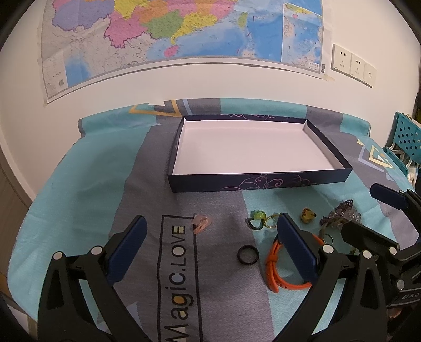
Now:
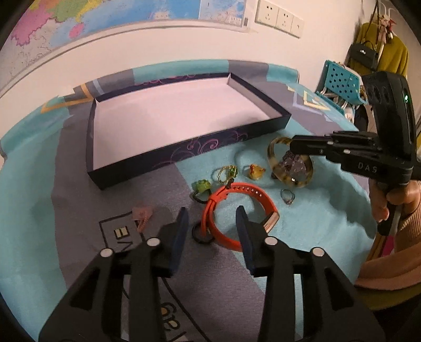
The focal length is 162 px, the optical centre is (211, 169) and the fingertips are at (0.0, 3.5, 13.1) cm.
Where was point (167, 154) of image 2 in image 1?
[237, 181]
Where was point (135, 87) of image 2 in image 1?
[220, 116]
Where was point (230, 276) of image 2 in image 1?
[252, 295]
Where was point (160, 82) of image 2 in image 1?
[243, 117]
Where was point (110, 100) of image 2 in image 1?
[197, 122]
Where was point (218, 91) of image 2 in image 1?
[293, 136]
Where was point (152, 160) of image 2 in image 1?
[223, 182]
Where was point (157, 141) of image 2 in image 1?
[231, 168]
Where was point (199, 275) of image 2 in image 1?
[228, 283]
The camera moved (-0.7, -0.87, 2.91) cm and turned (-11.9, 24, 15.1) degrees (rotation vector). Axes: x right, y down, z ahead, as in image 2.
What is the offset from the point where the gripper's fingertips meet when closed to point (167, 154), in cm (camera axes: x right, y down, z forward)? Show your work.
Match in image 1: (237, 181)
Lens distortion: small
Corrected for the turn = (237, 181) rotated by (11.9, -24, -15.1) degrees = (166, 149)
Parallax in y = 149 - 154 = -5 px, too small to triangulate
Depth by eye: about 16.6 cm
Right of the camera: about -4.7 cm
Down from the camera: about -1.6 cm
Offset = (right, down, depth) - fingertips = (-4.7, -1.6, 16.6) - (0.0, 3.5, 13.1) = (-4.7, -5.1, 3.5) cm
If I closed now, would that point be between the fingertips? no
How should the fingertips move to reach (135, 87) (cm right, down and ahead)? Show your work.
Match in image 1: (220, 116)
Lens distortion: too large to triangulate
Depth by eye: about 24.9 cm
Right of the camera: about -14.3 cm
Down from the camera: about -15.4 cm
Offset = (right, down, depth) - fingertips = (-14.3, -15.4, 24.9) - (0.0, 3.5, 13.1) = (-14.3, -18.9, 11.8) cm
If I closed now, would that point be between the fingertips? no
